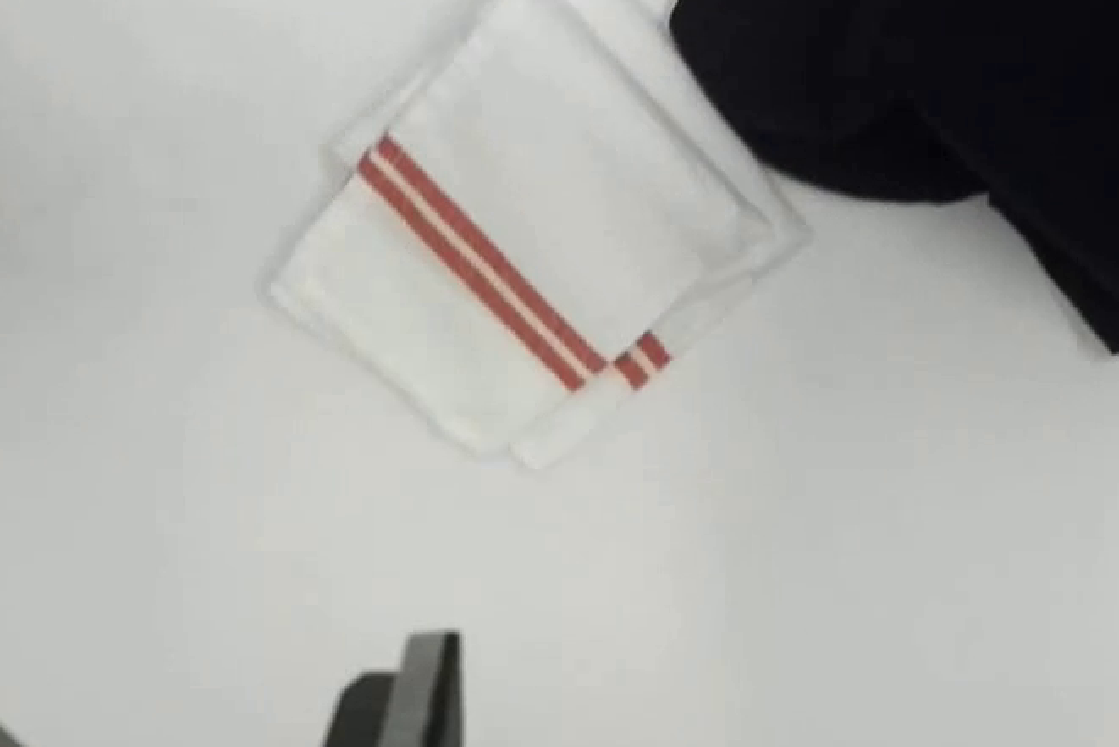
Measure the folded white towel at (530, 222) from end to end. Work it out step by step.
Physical span ≈ 18.6 cm
Edges: (371, 370), (688, 77)
Span in the image = √((688 - 371)² + (370 - 77)²) = 432 px
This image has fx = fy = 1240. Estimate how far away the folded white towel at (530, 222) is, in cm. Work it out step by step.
Depth = focal length × physical span / span in the image = 1240 × 18.6 / 432 = 53.4 cm
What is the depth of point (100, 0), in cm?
51.4
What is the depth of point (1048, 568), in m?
0.603
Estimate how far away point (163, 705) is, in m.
0.721
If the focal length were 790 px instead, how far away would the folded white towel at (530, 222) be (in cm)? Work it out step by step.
Depth = focal length × physical span / span in the image = 790 × 18.6 / 432 = 34.0 cm
